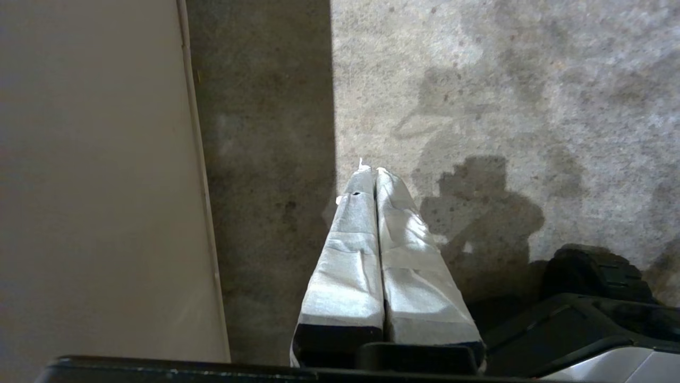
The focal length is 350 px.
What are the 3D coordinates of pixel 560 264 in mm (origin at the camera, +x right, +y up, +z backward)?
(319, -94, -495)

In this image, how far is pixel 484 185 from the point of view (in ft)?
1.639

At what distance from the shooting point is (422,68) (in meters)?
0.461

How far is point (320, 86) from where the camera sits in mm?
474

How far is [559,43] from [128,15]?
487 millimetres

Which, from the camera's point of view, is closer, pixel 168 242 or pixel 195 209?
pixel 168 242

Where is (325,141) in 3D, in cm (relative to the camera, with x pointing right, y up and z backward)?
(-2.2, 8.3, -49.3)

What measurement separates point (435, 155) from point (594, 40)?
9.71 inches

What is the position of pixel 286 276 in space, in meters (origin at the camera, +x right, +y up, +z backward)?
(-0.087, -0.124, -0.553)

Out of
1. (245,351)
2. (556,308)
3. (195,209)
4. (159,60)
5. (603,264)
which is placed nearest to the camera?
(159,60)

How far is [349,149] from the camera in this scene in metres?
0.495

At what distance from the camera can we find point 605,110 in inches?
18.22

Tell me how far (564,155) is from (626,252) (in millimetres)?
187

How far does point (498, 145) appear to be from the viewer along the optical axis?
483 millimetres

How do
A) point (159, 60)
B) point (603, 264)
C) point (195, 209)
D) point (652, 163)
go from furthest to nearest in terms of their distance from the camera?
1. point (652, 163)
2. point (603, 264)
3. point (195, 209)
4. point (159, 60)

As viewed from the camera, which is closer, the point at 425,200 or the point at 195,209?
the point at 195,209

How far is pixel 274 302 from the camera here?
566 millimetres

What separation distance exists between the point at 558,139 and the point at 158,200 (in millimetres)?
499

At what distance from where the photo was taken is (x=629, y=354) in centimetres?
27.9

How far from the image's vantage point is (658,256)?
514 millimetres

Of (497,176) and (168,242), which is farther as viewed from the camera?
(497,176)

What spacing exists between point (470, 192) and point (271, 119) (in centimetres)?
30.7

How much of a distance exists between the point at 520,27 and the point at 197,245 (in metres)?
0.469
